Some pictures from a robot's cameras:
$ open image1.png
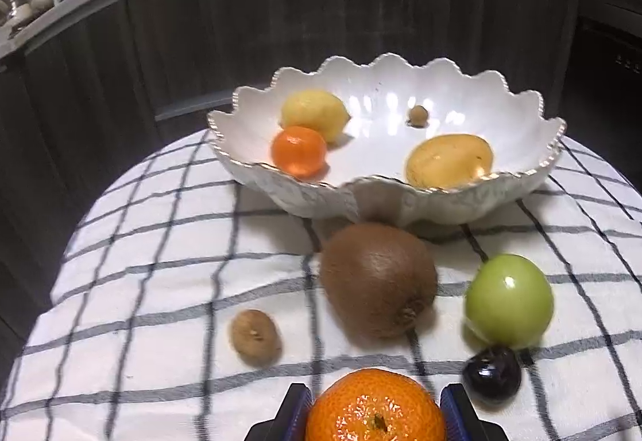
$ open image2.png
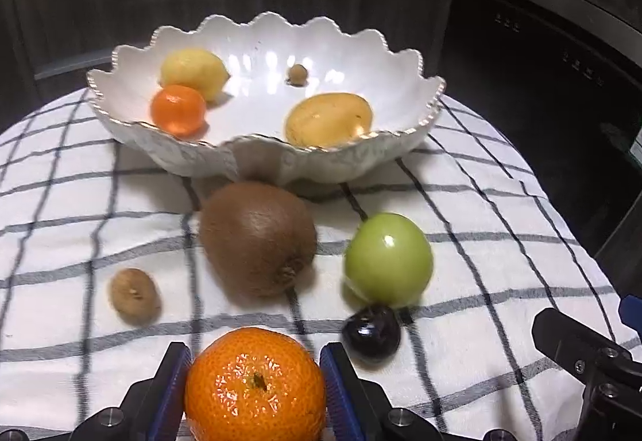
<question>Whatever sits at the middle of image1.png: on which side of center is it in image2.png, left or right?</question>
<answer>left</answer>
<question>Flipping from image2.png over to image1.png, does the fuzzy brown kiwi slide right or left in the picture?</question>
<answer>right</answer>
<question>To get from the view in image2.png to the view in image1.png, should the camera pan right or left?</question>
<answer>left</answer>
